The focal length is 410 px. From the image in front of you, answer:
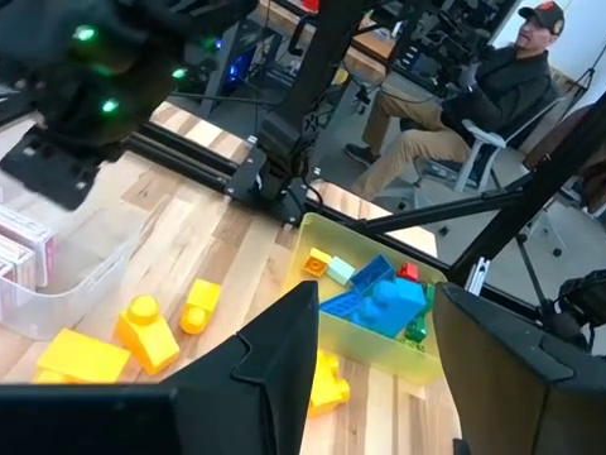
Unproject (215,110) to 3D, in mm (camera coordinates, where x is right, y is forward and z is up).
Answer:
(-484, 2351, 653)

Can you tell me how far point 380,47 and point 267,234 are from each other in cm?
162.3

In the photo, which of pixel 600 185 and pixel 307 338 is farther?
pixel 600 185

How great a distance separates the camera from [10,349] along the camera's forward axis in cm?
39.5

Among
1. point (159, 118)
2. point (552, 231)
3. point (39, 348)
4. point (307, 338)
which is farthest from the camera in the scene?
point (552, 231)

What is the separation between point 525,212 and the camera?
59.8 cm

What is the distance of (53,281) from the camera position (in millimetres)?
460

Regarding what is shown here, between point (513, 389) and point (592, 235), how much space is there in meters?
4.846

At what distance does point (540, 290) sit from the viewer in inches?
102.82

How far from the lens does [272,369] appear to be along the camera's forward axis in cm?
6.2

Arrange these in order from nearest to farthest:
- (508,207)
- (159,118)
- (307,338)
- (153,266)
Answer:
(307,338), (153,266), (508,207), (159,118)

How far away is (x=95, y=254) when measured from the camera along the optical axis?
506mm

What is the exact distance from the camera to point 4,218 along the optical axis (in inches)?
16.12

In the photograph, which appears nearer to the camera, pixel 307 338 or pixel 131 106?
pixel 307 338

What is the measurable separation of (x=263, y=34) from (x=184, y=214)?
7.604 ft

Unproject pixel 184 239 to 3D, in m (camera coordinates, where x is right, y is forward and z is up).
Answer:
(-0.160, 0.579, -0.017)

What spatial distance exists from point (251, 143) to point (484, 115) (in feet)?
5.229

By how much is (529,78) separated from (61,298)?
2.188m

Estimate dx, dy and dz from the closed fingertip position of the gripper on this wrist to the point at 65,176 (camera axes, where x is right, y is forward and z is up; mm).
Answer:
(-196, 211, 58)

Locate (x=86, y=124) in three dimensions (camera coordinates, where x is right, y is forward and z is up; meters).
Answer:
(-0.172, 0.345, 0.082)

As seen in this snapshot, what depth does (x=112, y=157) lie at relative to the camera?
378mm

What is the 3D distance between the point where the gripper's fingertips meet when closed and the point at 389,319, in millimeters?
400

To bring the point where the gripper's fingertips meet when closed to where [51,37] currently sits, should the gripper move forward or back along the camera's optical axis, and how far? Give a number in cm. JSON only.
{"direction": "forward", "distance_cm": 14.8}

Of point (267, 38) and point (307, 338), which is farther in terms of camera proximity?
point (267, 38)

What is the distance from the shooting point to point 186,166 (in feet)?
2.217

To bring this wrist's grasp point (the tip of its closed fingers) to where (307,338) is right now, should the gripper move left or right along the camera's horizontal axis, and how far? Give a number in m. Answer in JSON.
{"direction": "left", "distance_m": 0.020}

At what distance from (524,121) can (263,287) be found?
6.453 feet
